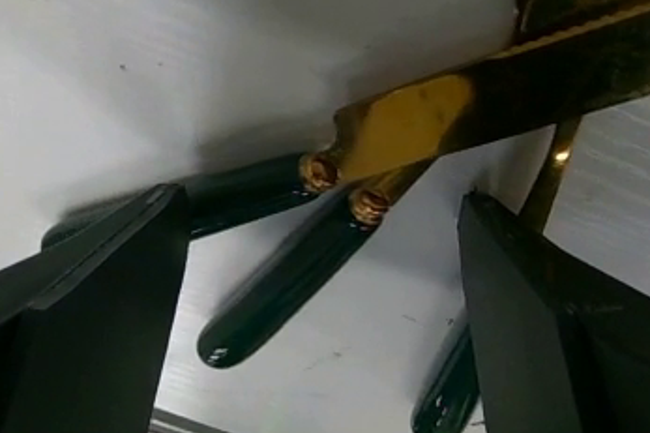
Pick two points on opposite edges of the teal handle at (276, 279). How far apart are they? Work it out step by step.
Real span ≈ 1.4 cm
Endpoints: (263, 266), (302, 305)
Apparent span = √((302 - 263)² + (305 - 266)²) = 55 px
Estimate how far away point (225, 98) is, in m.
0.14
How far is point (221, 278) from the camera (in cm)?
18.6
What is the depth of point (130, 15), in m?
0.13
